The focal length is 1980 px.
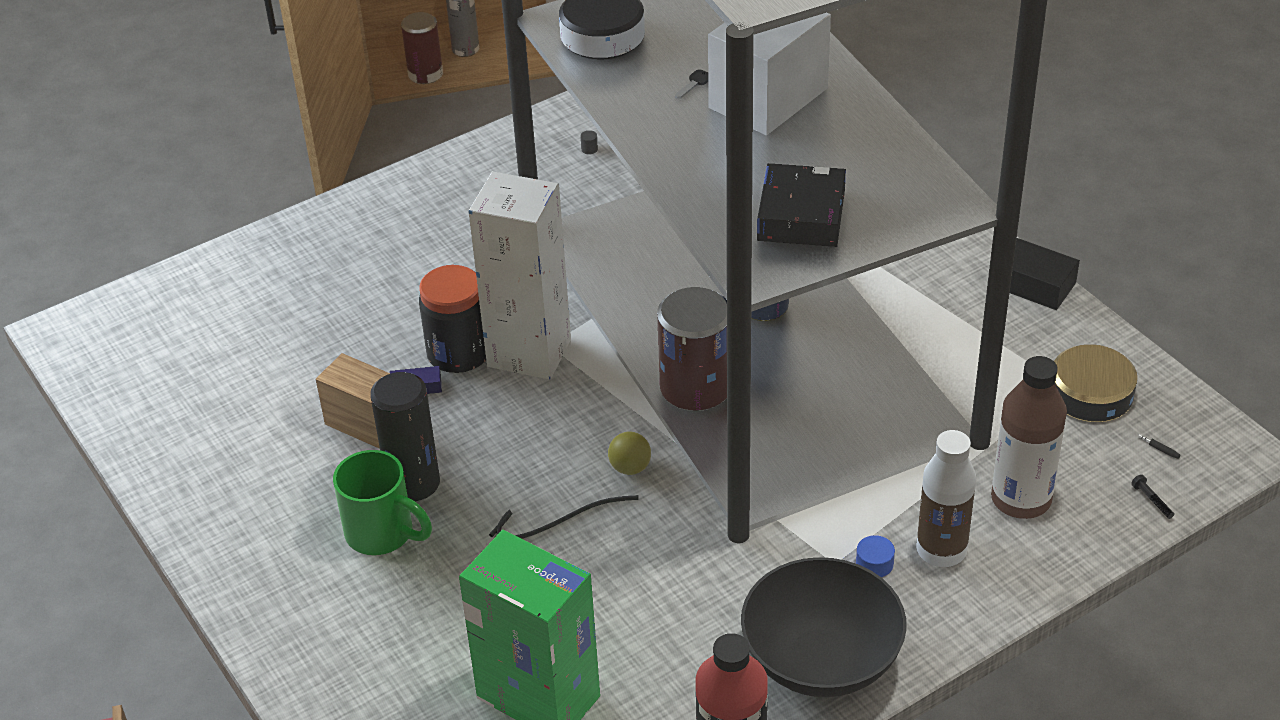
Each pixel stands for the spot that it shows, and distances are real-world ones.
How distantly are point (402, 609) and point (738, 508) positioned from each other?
1.077 feet

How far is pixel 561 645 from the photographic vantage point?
1.66 metres

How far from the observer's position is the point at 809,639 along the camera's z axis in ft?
5.91

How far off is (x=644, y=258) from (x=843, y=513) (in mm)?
421

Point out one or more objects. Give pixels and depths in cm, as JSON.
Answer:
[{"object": "can", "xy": [407, 430], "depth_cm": 187.2}]

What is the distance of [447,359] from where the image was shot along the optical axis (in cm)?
205.4

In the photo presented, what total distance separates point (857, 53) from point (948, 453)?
6.905 feet

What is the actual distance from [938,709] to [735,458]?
0.99m

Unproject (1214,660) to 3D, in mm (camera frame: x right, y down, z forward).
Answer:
(787, 412, 2711)

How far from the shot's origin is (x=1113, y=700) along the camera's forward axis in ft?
8.75

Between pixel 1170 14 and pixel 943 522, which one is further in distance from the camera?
pixel 1170 14

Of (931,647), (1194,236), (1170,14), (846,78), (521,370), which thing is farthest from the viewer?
(1170,14)

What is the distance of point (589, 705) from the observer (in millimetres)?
1755

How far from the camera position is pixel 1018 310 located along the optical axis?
2.12 m

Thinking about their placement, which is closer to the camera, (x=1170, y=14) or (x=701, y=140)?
(x=701, y=140)

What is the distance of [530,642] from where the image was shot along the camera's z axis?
165.1 cm

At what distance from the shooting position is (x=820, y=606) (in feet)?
5.96

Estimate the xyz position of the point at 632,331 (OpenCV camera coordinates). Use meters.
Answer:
(-0.008, -0.030, 2.100)
